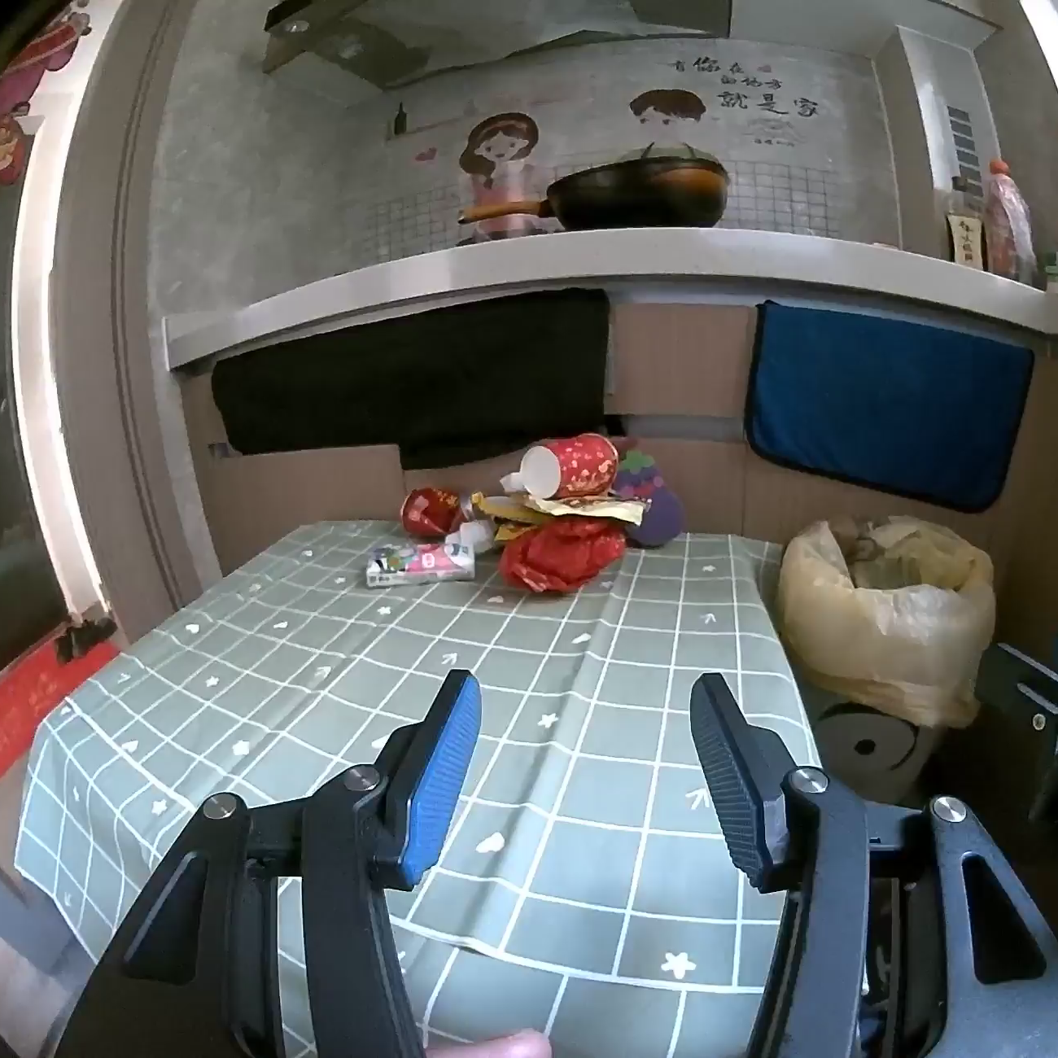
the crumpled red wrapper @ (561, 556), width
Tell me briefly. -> Measured across, the crumpled red wrapper @ (561, 556) comes to 6.7 centimeters.
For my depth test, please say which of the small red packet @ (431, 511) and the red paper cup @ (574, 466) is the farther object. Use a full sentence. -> Out of the small red packet @ (431, 511) and the red paper cup @ (574, 466), the one further from the camera is the small red packet.
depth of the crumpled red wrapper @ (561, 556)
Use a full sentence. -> The estimated depth of the crumpled red wrapper @ (561, 556) from the camera is 43.3 centimeters.
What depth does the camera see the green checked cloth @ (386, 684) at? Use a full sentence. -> The green checked cloth @ (386, 684) appears at a camera distance of 33.5 centimeters.
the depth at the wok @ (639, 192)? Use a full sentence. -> Looking through the camera, the wok @ (639, 192) is about 60.5 centimeters away.
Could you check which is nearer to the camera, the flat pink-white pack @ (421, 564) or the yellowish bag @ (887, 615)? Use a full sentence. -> The flat pink-white pack @ (421, 564) and the yellowish bag @ (887, 615) differ in depth, and the closer of them is the yellowish bag.
